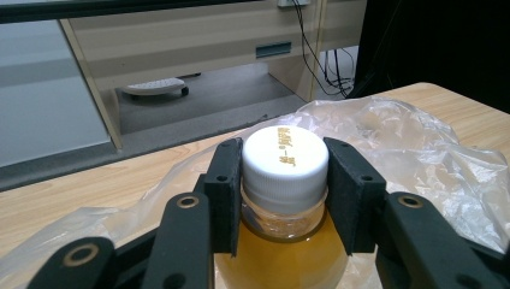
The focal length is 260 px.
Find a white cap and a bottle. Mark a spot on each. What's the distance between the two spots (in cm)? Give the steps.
White cap: pixel (285, 155), depth ~ 8.1 cm
Bottle: pixel (291, 255), depth ~ 7.9 cm
Difference in the image plane ~ 3.0 cm
Depth difference = 8.1 - 7.9 = 0.2 cm
Straight-line distance = sqrt(difference in the image plane**2 + depth difference**2) = sqrt(3.0**2 + 0.2**2) = 3.0 cm
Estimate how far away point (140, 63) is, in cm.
117.0
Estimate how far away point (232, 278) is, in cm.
8.8
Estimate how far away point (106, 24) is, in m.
1.033
